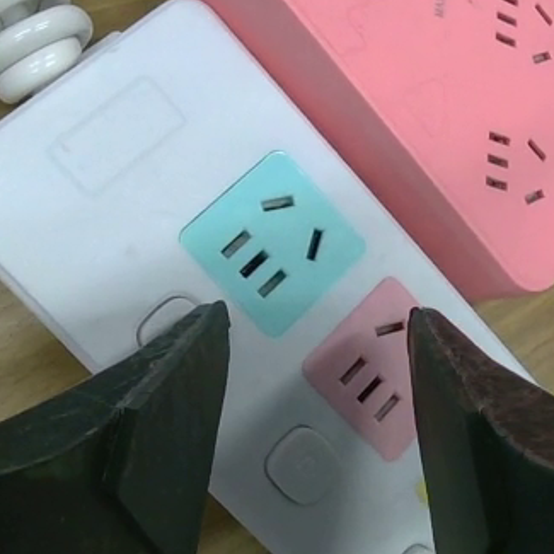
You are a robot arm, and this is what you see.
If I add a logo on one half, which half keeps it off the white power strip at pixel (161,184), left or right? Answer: right
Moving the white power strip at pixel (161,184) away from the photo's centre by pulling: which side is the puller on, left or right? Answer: left
